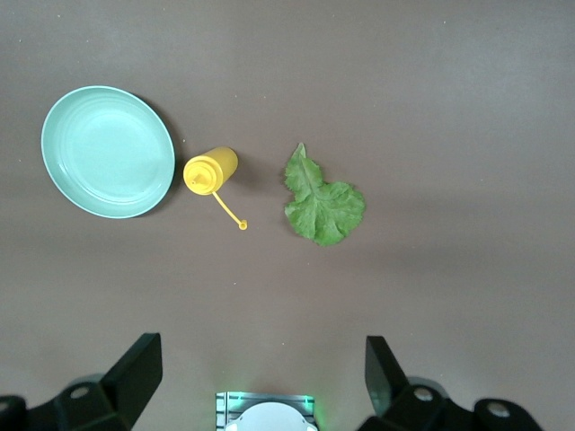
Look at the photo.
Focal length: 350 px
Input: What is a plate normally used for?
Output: Serving food
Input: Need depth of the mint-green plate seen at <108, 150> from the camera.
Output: 537 mm.
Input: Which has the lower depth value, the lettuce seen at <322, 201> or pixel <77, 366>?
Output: The lettuce seen at <322, 201>.
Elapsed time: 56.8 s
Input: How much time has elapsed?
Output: The elapsed time is 56.8 s.
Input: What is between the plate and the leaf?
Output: The squeeze bottle is between the plate and the leaf.
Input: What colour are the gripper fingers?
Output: The gripper fingers are black.
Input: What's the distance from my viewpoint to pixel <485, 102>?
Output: 521 mm.
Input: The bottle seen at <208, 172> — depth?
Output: 398 mm.
